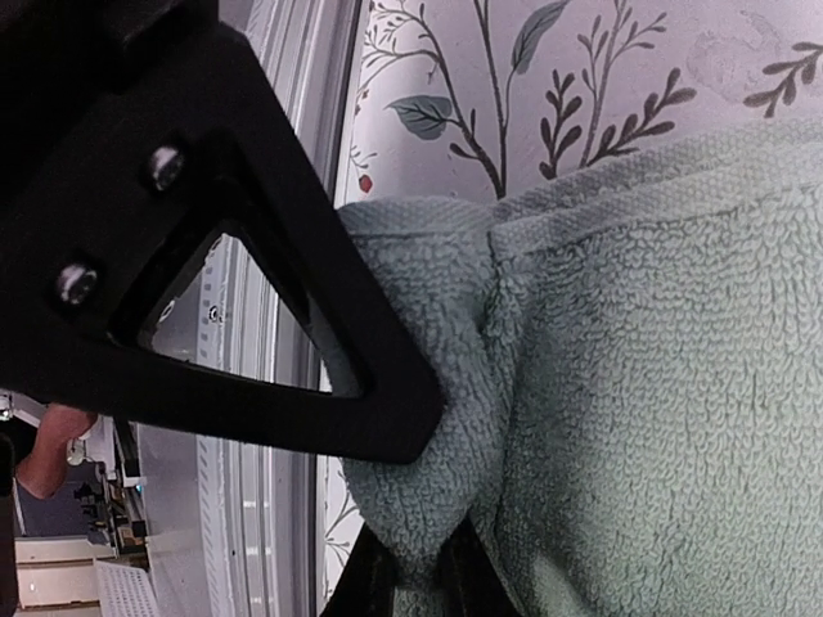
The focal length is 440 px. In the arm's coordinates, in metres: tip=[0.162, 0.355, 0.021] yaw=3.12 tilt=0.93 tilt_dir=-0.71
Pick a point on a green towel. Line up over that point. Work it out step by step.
Green towel: at (615, 321)
Going straight down, the gripper lands at: (450, 517)
Error right in the image ≈ 0.041 m
Error up in the image ≈ 0.046 m
Image right, in the arm's axes = (cos(yaw), sin(yaw)) = (cos(3.12), sin(3.12)) = (-1.000, 0.022)
Image up, in the arm's axes = (-sin(yaw), cos(yaw)) = (-0.022, -1.000)
Move = error right × image right + error up × image up = 0.041 × (-1.000, 0.022) + 0.046 × (-0.022, -1.000) = (-0.042, -0.045) m
Goal = tip + move = (0.162, 0.355) + (-0.042, -0.045) = (0.120, 0.310) m
Distance to move = √((-0.042)² + (-0.045)²) = 0.062 m
Already lined up (within 0.02 m)? 0.062 ≥ 0.02, so no
